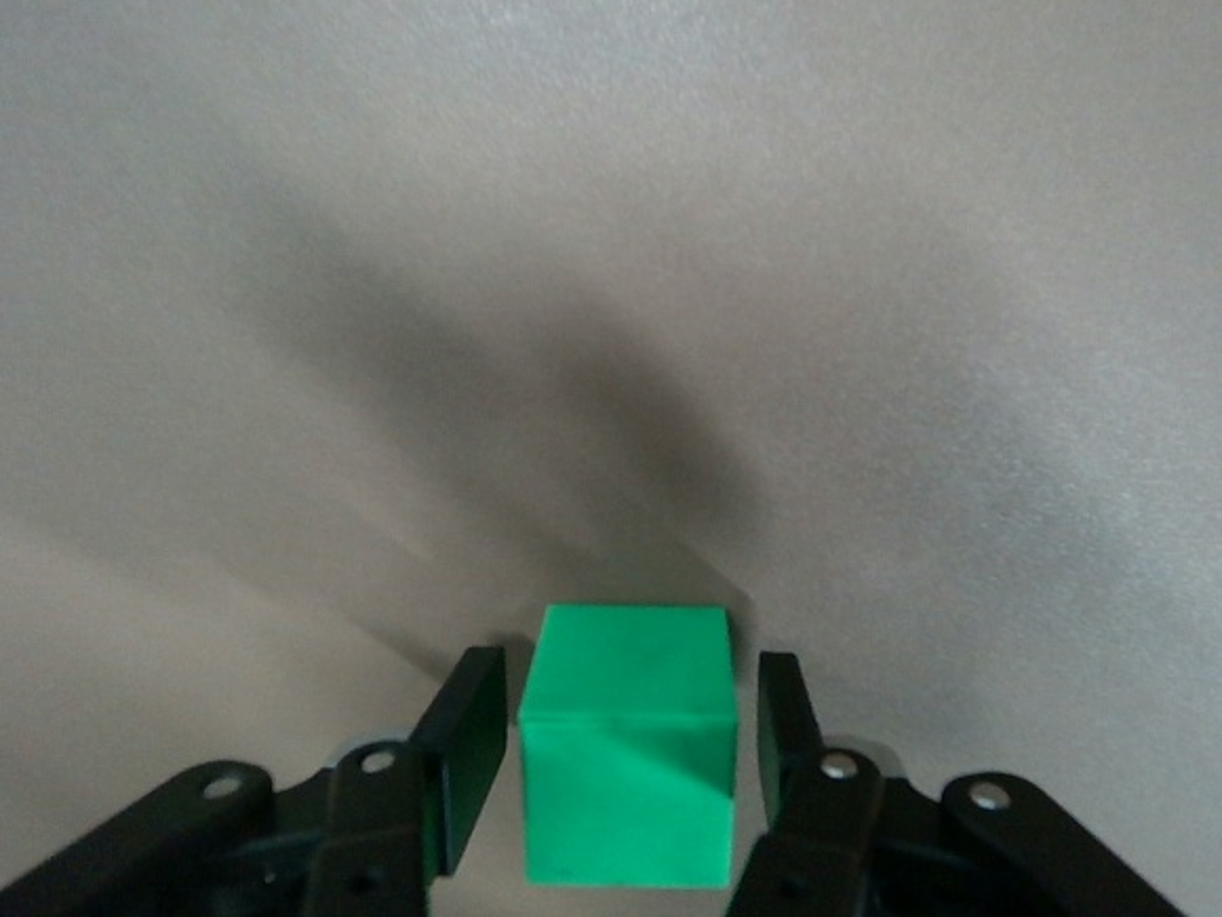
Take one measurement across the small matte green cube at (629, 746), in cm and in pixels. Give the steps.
Actual span ≈ 3.2 cm
Edges: (520, 744), (735, 748)
Span in the image = √((735 - 520)² + (748 - 744)²) = 215 px
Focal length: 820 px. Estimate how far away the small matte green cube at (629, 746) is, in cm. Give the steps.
Depth = focal length · actual span / span in the image = 820 · 3.2 / 215 = 12.2 cm
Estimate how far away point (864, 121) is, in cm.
13.2
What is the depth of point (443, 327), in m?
0.142
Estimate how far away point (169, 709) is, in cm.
16.0
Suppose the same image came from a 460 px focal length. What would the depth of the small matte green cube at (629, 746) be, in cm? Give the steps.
Depth = focal length · actual span / span in the image = 460 · 3.2 / 215 = 6.8 cm
